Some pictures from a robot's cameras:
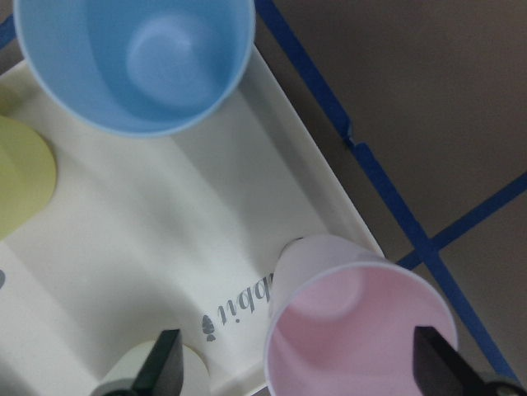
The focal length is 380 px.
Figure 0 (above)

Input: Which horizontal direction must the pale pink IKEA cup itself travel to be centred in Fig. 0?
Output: Left.
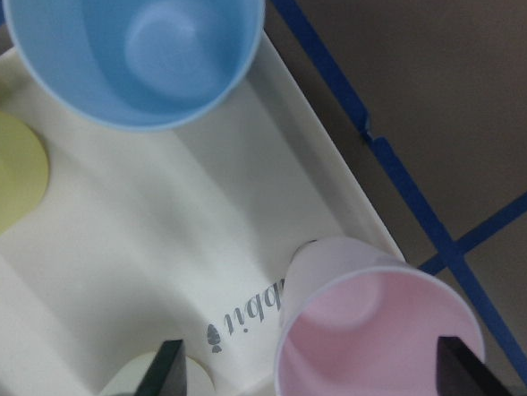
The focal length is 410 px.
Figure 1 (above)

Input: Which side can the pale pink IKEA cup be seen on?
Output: Right.
